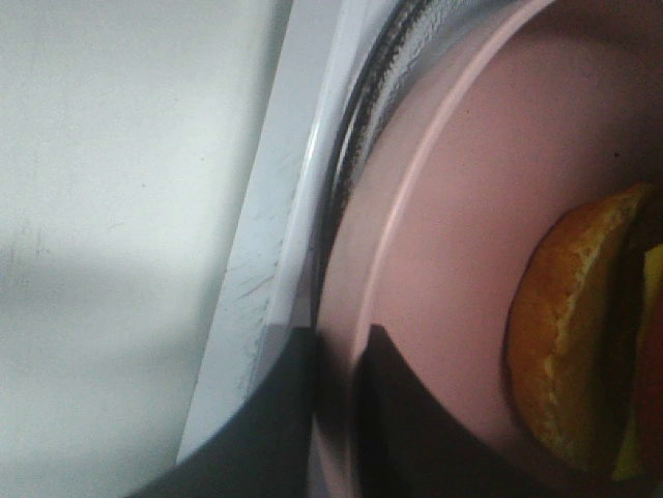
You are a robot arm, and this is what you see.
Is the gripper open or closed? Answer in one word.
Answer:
Closed
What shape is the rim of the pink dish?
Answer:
Curved, like part of a circle
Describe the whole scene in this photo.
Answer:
Dark gripper fingers at the bottom are at the rim of a pink dish, which holds a burger, partly cut off by the right edge of the photo. A pale, flat surface fills the left side, and a shiny metallic curved edge shows behind the dish.
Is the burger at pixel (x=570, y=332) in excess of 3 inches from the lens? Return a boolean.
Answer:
true
